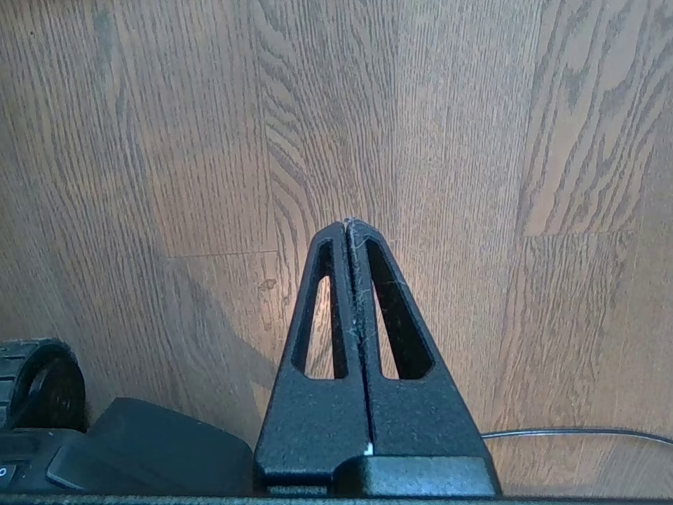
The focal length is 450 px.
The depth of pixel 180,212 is 45.6 cm.
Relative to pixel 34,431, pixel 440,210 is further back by 10.9 cm.
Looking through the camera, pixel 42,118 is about 41.4 cm away.
